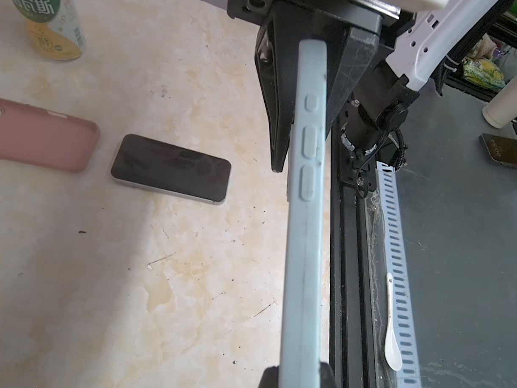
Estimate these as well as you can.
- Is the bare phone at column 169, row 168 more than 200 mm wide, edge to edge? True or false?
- false
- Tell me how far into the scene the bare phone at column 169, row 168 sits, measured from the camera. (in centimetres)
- ~39 cm
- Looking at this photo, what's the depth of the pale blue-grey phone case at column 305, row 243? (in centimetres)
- ~8 cm
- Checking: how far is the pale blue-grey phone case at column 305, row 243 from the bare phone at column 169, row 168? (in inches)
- ~14 in
